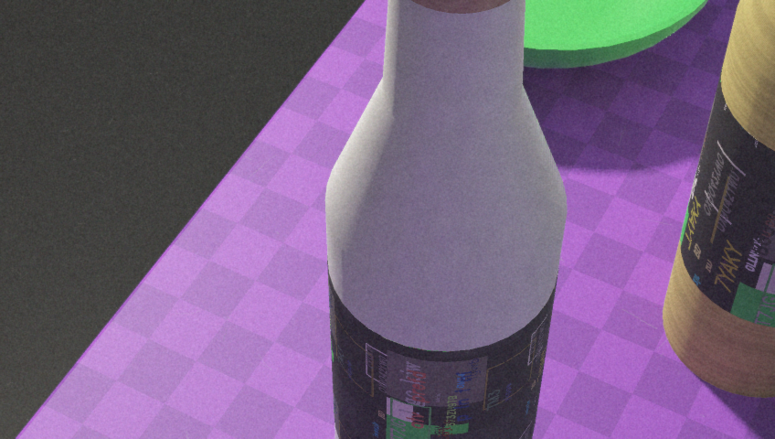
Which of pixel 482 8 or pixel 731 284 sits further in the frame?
pixel 731 284

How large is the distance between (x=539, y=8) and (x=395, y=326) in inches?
10.82

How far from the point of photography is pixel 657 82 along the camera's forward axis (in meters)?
0.593

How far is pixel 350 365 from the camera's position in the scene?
39.9cm

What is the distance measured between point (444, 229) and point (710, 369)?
0.185 meters

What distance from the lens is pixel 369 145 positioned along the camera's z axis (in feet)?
1.142

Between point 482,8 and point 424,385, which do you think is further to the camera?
point 424,385

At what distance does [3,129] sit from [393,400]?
1.545 metres

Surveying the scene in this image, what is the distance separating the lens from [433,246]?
34.8 cm

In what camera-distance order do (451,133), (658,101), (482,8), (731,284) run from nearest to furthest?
(482,8)
(451,133)
(731,284)
(658,101)

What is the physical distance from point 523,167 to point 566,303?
18.6cm

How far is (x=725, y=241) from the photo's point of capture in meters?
0.454

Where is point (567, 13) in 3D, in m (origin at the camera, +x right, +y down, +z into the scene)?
(0.073, -0.084, 0.612)

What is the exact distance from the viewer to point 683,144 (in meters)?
0.572

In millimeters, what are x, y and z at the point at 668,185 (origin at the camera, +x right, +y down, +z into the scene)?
(104, -13, 559)

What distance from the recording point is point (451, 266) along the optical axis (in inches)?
13.81

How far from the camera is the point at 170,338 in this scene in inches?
20.25

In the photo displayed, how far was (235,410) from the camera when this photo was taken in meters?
0.496

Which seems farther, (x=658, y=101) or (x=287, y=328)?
(x=658, y=101)

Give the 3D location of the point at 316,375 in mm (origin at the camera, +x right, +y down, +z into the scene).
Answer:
(-24, 52, 505)

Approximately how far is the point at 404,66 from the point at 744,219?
15.8 centimetres

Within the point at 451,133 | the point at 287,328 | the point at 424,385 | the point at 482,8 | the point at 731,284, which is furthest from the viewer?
the point at 287,328

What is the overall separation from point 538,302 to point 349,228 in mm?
53
